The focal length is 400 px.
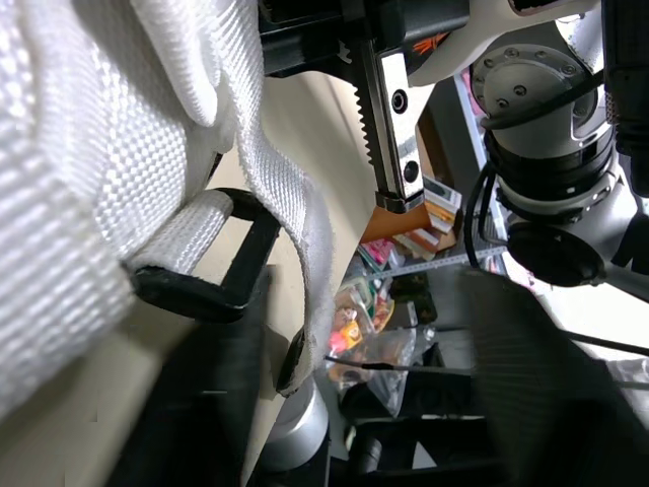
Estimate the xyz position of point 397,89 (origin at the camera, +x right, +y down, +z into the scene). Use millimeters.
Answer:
(18, -39, 102)

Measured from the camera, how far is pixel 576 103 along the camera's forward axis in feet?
0.578

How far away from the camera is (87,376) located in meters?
0.075

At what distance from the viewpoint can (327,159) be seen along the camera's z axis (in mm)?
194

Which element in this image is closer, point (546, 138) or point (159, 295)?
point (159, 295)

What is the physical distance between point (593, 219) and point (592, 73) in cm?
10.7

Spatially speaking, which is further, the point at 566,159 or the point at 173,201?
the point at 566,159

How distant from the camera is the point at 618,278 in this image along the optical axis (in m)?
0.242

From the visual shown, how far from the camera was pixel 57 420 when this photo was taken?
0.230 ft

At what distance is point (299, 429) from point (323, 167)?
0.720ft

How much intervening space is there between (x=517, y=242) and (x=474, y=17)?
0.193m

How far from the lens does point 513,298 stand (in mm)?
79

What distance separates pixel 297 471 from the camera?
0.318 metres

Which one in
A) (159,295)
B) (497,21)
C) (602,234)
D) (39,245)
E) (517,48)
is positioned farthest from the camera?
(602,234)

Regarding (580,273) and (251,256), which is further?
(580,273)

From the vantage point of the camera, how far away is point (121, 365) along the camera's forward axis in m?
0.080

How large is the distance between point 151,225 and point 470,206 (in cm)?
24.4

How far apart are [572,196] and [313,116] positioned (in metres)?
0.150

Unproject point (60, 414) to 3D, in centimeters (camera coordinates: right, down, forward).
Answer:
(-4.8, 3.1, 7.1)

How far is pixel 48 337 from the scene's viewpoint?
41mm

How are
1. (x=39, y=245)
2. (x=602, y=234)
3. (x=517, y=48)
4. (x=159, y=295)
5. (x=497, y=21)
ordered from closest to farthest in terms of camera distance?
(x=39, y=245)
(x=159, y=295)
(x=497, y=21)
(x=517, y=48)
(x=602, y=234)

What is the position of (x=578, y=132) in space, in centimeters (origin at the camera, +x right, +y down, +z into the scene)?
(11.9, -5.2, 18.5)

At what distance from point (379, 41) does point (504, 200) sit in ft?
0.643
